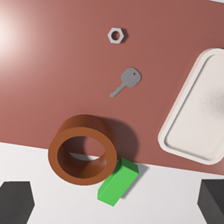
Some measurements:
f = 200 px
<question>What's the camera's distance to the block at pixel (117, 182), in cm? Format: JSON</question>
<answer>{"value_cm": 34.5}</answer>
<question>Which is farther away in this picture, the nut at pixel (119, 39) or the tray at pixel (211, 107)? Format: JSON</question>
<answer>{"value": "tray"}</answer>
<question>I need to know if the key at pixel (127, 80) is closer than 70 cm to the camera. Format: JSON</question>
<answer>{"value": true}</answer>
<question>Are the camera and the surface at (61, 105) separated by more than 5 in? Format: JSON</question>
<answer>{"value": true}</answer>
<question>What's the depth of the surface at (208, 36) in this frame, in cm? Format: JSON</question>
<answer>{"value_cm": 28.4}</answer>
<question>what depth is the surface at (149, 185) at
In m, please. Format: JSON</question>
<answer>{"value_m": 0.382}</answer>
